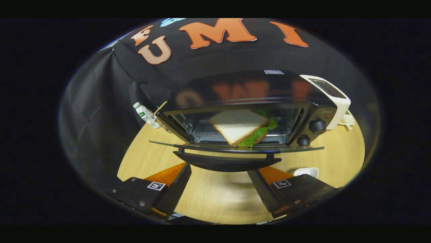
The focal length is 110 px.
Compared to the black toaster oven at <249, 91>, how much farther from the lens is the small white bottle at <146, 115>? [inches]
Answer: The depth of the small white bottle at <146, 115> exceeds that of the black toaster oven at <249, 91> by 11.8 in.
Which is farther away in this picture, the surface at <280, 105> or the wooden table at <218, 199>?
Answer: Of the surface at <280, 105> and the wooden table at <218, 199>, the one with the larger depth is the wooden table at <218, 199>.
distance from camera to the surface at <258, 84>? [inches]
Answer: Looking through the camera, the surface at <258, 84> is about 8.3 in away.
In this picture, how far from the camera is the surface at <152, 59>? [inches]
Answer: Seen from the camera, the surface at <152, 59> lies at a depth of 18.4 in.
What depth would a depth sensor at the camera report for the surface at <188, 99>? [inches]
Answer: The surface at <188, 99> sits 9.1 in from the camera.
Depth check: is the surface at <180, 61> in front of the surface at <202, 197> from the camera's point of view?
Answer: no
